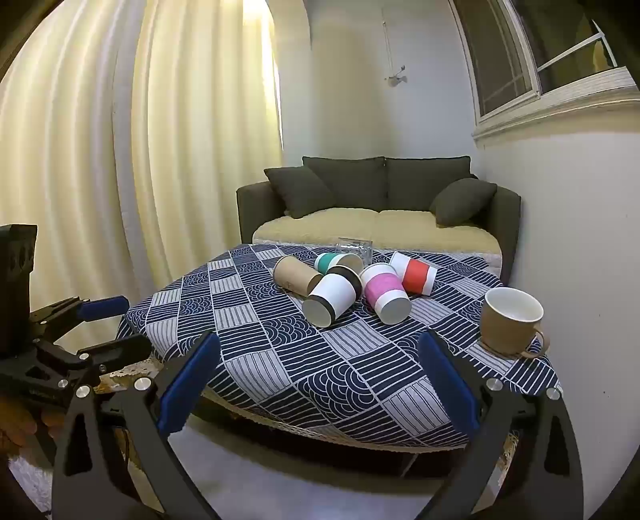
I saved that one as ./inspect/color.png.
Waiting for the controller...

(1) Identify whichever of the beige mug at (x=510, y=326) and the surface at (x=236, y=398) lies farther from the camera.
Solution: The surface at (x=236, y=398), I'd say.
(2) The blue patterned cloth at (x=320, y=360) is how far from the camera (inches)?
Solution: Roughly 12.1 inches from the viewpoint.
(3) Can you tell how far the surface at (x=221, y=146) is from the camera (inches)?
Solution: About 48.8 inches from the camera.
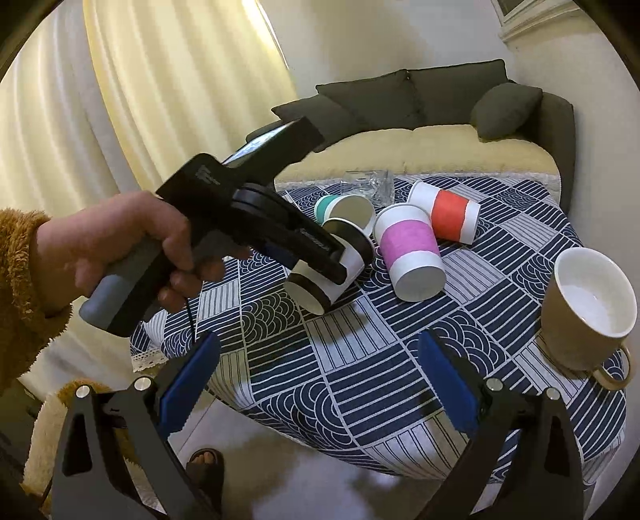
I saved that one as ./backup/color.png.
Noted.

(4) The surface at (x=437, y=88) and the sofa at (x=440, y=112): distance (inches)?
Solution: About 5.2 inches, straight-line.
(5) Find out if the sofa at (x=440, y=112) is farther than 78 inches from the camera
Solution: no
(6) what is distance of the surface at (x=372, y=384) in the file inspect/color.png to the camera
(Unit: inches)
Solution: Its depth is about 10.1 inches.
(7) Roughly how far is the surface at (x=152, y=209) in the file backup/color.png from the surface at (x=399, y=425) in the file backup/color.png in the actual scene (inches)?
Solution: 8.6 inches or so.
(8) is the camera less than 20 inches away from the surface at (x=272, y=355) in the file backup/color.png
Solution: yes
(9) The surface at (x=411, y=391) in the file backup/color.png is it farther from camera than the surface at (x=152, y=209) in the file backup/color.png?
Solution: yes
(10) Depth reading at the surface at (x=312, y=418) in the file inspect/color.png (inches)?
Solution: 11.1 inches, roughly.
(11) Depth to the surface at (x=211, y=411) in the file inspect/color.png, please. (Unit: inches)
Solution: About 24.6 inches from the camera.
